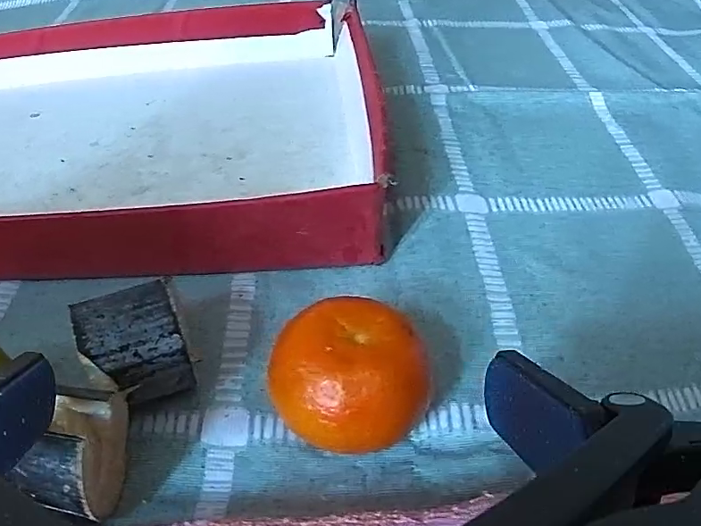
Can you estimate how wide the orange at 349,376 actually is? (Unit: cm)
Approx. 4 cm
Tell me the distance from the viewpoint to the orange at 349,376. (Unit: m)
Approx. 0.16 m
